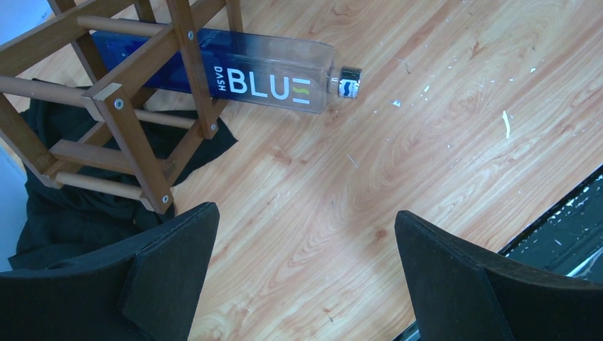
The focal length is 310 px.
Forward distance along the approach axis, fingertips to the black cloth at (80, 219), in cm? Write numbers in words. fourteen centimetres
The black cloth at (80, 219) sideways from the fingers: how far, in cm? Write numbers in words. left by thirty-two centimetres
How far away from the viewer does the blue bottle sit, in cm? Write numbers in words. thirty-two centimetres
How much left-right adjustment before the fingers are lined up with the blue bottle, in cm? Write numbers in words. left by four centimetres
